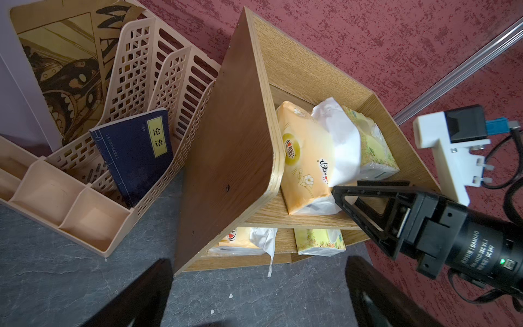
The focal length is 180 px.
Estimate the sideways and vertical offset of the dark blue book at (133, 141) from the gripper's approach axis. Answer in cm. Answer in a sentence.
To line the gripper up with the dark blue book at (133, 141) in its own frame, it should move 25 cm left and 4 cm down.
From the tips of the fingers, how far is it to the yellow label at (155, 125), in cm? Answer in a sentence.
The yellow label at (155, 125) sits 38 cm from the gripper's fingertips.
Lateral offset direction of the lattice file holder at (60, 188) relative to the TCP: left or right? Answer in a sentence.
To bring the tool in line with the lattice file holder at (60, 188), nudge it left.
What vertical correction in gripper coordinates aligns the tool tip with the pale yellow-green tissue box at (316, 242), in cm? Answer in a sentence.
The up/down move of the end effector in its own frame that lines it up with the pale yellow-green tissue box at (316, 242) is 19 cm down.
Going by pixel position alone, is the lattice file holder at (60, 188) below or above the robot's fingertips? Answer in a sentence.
The lattice file holder at (60, 188) appears above the robot's fingertips in the photo.
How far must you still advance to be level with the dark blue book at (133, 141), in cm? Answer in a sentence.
The approach-axis offset between the TCP and the dark blue book at (133, 141) is 28 cm.
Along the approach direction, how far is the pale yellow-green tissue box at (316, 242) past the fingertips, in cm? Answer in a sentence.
Ignoring sideways offset, the pale yellow-green tissue box at (316, 242) is ahead of the fingertips along the tool axis by 18 cm.
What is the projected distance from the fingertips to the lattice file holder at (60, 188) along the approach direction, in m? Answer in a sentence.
Measured along the approach axis, the fingertips are short of the lattice file holder at (60, 188) by 0.22 m.
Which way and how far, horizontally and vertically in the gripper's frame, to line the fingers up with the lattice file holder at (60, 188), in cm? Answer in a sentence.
Aligning the claw with the lattice file holder at (60, 188) in the tool frame takes 37 cm left and 11 cm down.
